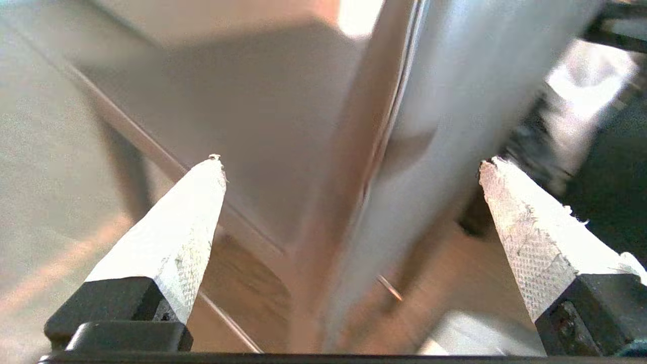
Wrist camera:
Of the surface at (2,154) and the surface at (20,231), the one nearer the lens is the surface at (20,231).
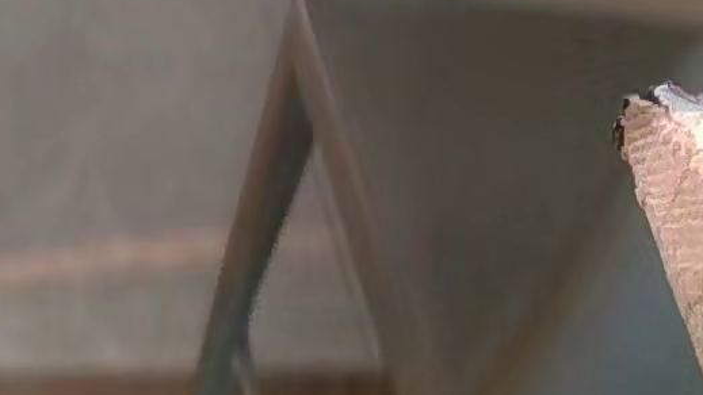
Of the surface at (183,76) and the surface at (454,80), the one nearer the lens is the surface at (454,80).
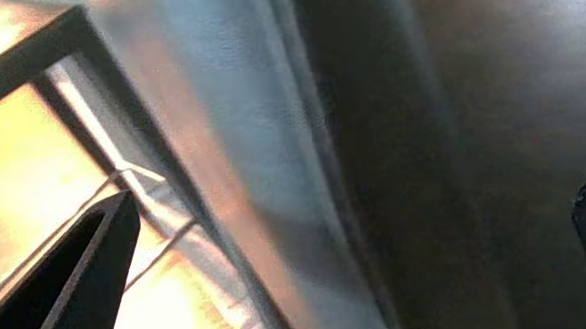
Of the surface at (43,167) and the surface at (179,246), the one nearer the lens is the surface at (179,246).
